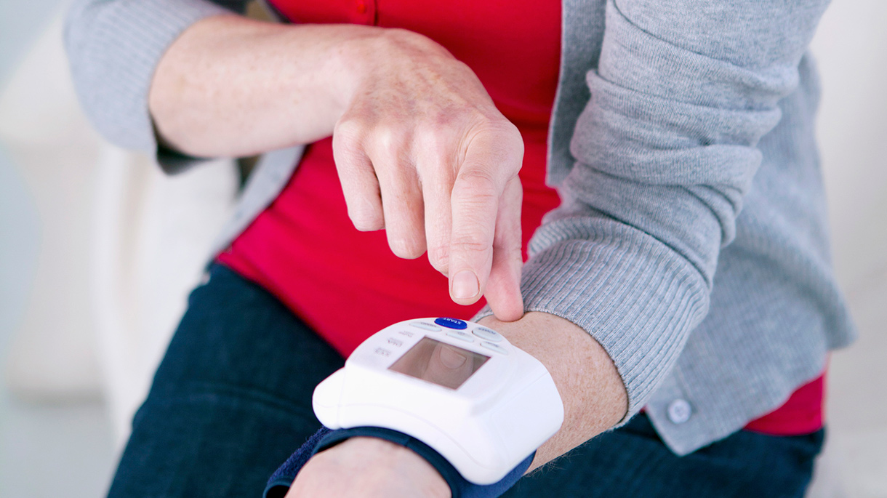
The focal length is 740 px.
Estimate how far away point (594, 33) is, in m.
0.352
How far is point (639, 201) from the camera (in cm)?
32.9
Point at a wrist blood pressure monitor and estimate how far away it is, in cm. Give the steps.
Position in the image: (446, 394)
Endpoints: (323, 380), (561, 417)
Size in pixels = √((561 - 323)² + (417 - 380)²) = 241 px
True size ≈ 7.9 cm
Depth = focal length · true size / size in pixels = 740 · 7.9 / 241 = 24.3 cm
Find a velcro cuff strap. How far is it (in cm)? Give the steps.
Position in the image: (402, 440)
Endpoints: (290, 456), (521, 472)
Size in pixels = √((521 - 290)² + (472 - 456)²) = 232 px
True size ≈ 7.7 cm
Depth = focal length · true size / size in pixels = 740 · 7.7 / 232 = 24.6 cm
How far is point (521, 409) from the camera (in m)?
0.242
